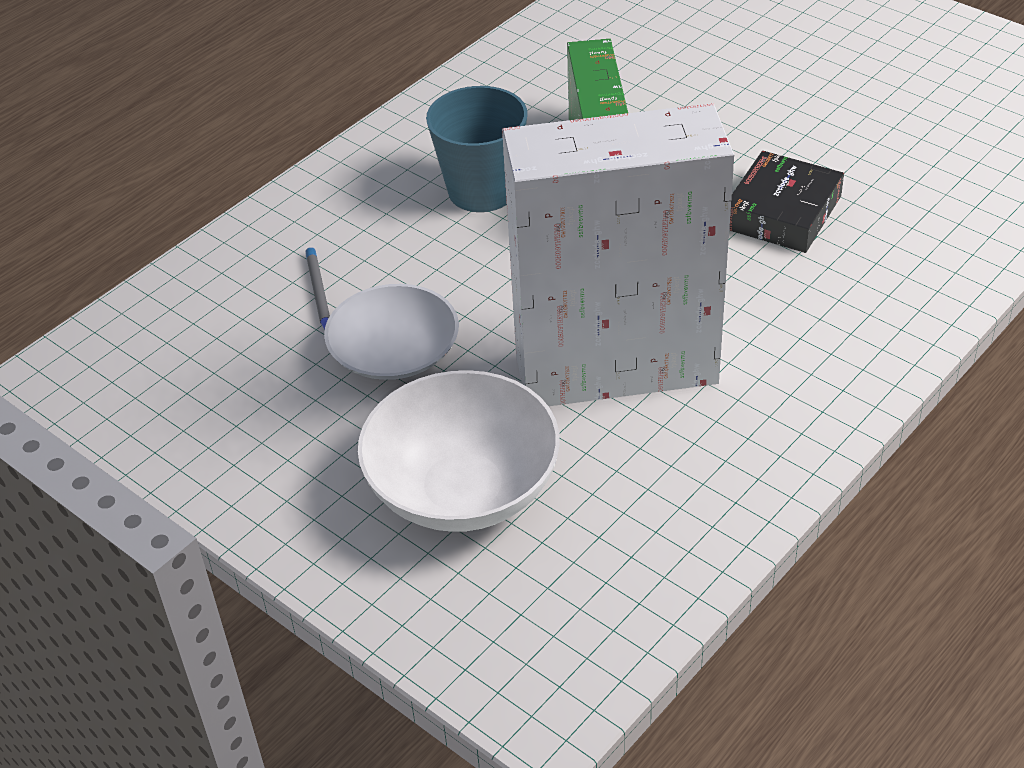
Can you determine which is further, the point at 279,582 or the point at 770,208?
the point at 770,208

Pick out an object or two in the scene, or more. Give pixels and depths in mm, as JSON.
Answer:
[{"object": "box", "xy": [619, 251], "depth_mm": 1119}, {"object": "cup", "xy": [474, 162], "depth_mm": 1343}]

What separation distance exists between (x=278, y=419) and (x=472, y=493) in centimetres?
17.6

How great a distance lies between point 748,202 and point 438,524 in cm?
43.8

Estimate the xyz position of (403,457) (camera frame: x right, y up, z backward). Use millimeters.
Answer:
(-81, -55, -1176)

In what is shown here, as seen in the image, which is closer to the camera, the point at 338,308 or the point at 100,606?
the point at 100,606

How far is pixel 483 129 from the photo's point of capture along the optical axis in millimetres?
1410

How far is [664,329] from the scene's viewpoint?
46.46 inches

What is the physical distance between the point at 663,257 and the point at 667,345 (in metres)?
0.089

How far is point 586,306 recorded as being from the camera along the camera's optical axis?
1.152 meters

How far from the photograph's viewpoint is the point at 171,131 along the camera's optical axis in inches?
121.64

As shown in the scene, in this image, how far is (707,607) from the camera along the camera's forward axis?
1.080 metres

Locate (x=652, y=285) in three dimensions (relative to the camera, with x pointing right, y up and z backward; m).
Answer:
(0.103, 0.072, -1.147)

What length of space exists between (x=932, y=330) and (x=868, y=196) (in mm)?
175

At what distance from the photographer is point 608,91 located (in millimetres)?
1367

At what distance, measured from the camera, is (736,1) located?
5.309ft

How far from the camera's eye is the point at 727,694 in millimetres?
2118

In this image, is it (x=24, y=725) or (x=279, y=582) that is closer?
(x=24, y=725)
